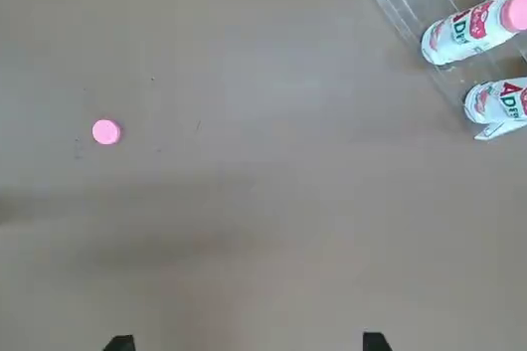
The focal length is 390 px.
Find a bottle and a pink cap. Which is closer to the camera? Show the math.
Bottle: pixel (481, 28), depth ≈ 46.6 cm
Pink cap: pixel (521, 15), depth ≈ 42.2 cm
Depths: 42.2 < 46.6
Closer to the camera: pink cap
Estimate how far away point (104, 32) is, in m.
0.58
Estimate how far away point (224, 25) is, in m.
0.59
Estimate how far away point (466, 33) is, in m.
0.49
